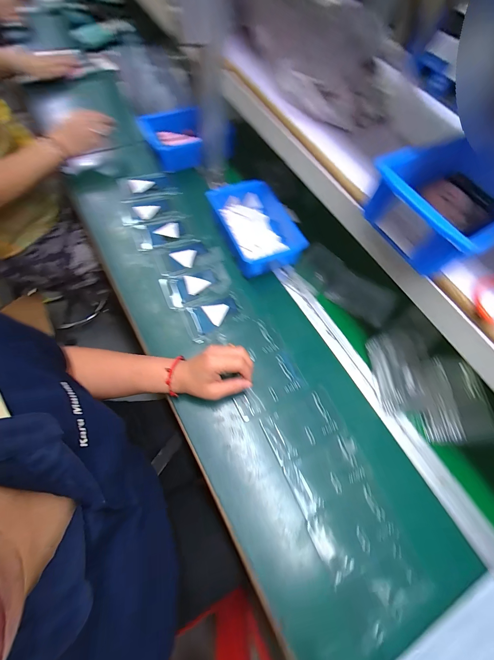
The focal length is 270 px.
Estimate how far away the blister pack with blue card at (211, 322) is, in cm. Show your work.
Endpoints: (186, 325), (239, 311)
True size ≈ 10.4 cm
Size in pixels = √((239 − 186)² + (325 − 311)²) = 55 px
Depth = focal length × true size ÷ size in pixels = 270 × 10.4 ÷ 55 = 51.1 cm
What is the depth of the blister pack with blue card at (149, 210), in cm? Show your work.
Endpoints: (120, 215), (174, 206)
True size ≈ 12.5 cm
Size in pixels = √((174 − 120)² + (215 − 206)²) = 55 px
Depth = focal length × true size ÷ size in pixels = 270 × 12.5 ÷ 55 = 61.4 cm
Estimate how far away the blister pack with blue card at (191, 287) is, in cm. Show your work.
Endpoints: (162, 292), (216, 282)
True size ≈ 10.9 cm
Size in pixels = √((216 − 162)² + (292 − 282)²) = 55 px
Depth = focal length × true size ÷ size in pixels = 270 × 10.9 ÷ 55 = 53.5 cm
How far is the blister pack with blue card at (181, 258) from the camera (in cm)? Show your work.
Endpoints: (156, 266), (207, 249)
True size ≈ 11.2 cm
Size in pixels = √((207 − 156)² + (266 − 249)²) = 54 px
Depth = focal length × true size ÷ size in pixels = 270 × 11.2 ÷ 54 = 56.0 cm
